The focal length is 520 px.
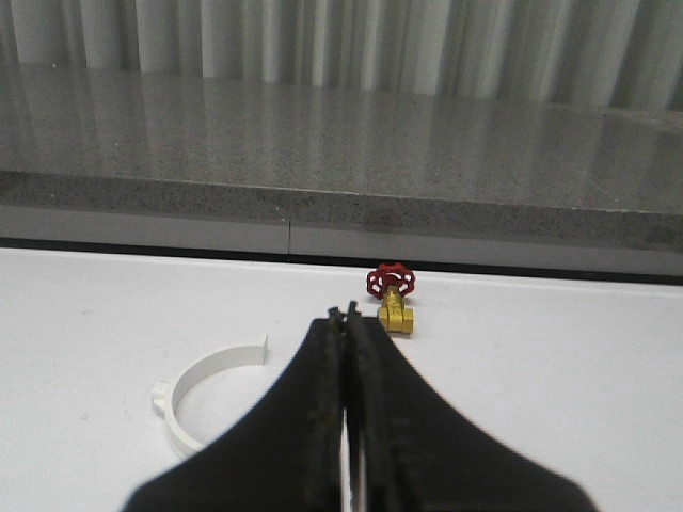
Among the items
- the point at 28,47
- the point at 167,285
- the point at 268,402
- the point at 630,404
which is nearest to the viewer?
the point at 268,402

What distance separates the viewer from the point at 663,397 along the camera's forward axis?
0.458 meters

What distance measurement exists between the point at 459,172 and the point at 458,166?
0.021 metres

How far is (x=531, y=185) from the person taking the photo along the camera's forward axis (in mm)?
638

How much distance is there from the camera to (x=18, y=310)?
510 millimetres

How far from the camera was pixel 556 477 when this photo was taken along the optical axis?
0.208 feet

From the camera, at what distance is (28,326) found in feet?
1.606

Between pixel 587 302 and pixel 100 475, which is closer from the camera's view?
pixel 100 475

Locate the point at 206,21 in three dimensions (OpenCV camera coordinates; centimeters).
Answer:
(-27.8, -43.0, 107.6)

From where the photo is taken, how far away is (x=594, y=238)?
0.601m

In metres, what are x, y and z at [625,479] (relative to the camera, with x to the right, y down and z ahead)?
(0.204, 0.178, 0.378)

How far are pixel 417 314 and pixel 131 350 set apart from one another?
0.912 feet

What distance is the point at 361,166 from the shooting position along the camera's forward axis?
0.671 m

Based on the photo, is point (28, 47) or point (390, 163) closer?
point (390, 163)

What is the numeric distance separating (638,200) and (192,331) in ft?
1.705

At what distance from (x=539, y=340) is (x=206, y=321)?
1.077 ft

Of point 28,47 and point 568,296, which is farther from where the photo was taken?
point 28,47

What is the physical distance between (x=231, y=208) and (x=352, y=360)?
50.7 cm

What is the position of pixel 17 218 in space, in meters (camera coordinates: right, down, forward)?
(-0.373, -0.016, 0.607)

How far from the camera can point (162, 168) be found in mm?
614

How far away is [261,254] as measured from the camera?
62.7cm

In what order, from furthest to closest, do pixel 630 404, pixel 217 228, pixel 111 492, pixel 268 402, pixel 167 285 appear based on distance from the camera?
pixel 217 228 > pixel 167 285 > pixel 630 404 > pixel 111 492 > pixel 268 402

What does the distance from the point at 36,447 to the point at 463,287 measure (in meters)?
0.429
